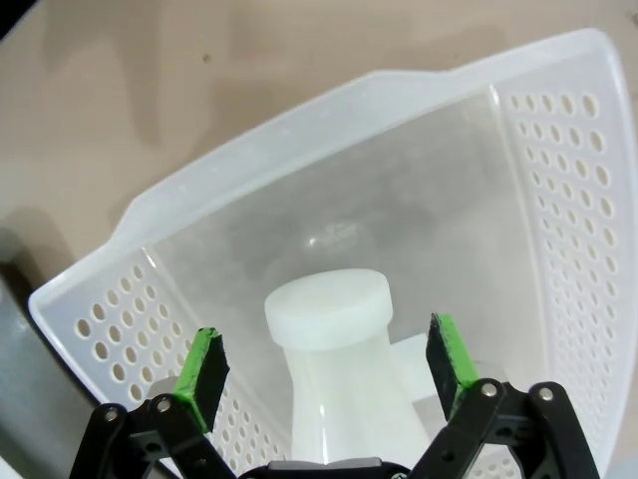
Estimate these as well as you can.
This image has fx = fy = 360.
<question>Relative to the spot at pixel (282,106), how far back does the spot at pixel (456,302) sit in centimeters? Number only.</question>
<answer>3.5</answer>
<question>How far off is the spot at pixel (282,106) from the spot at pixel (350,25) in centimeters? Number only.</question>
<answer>4.6</answer>
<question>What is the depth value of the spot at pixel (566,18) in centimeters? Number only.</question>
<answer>12.3</answer>
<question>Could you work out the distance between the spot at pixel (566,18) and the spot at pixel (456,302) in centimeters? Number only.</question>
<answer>16.4</answer>
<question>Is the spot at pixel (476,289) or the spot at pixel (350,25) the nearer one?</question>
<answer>spot at pixel (350,25)</answer>
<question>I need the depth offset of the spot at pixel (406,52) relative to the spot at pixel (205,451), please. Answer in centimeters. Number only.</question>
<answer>6.3</answer>
